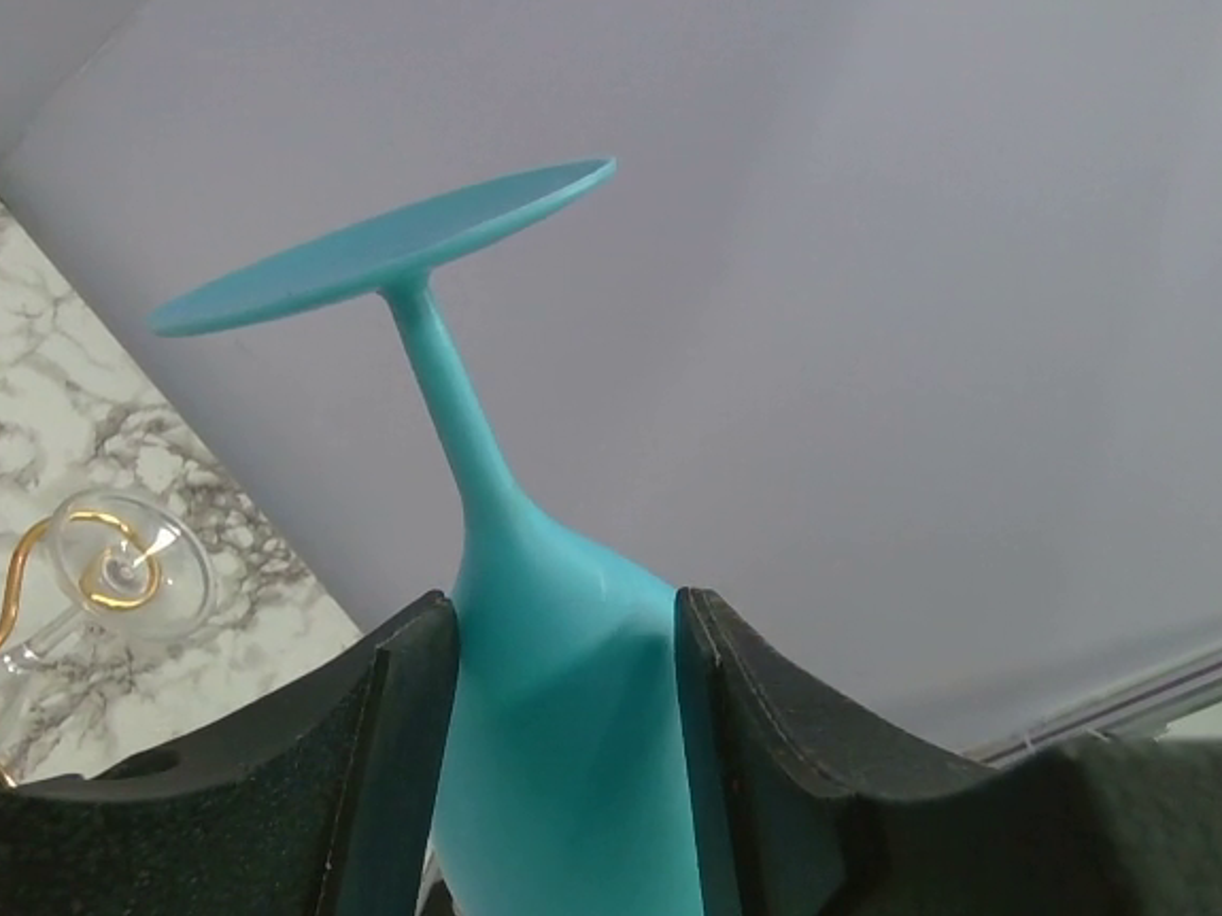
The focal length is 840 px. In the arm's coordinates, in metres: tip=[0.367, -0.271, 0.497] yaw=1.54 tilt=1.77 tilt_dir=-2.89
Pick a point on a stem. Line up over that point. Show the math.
Stem: pixel (491, 496)
Where the gripper would land: (564, 605)
Error right in the picture ≈ -0.025 m
Error up in the picture ≈ 0.001 m
Picture right, in the arm's axes = (cos(yaw), sin(yaw)) = (cos(1.54), sin(1.54)) = (0.031, 1.000)
Picture up, in the arm's axes = (-sin(yaw), cos(yaw)) = (-1.000, 0.031)
Move = error right · picture right + error up · picture up = -0.025 · (0.031, 1.000) + 0.001 · (-1.000, 0.031) = (-0.002, -0.025) m
New position = tip + move = (0.367, -0.271) + (-0.002, -0.025) = (0.365, -0.296) m
Length of the move = √((-0.002)² + (-0.025)²) = 0.025 m
Already lined up (within 0.02 m)? 0.025 ≥ 0.02, so no
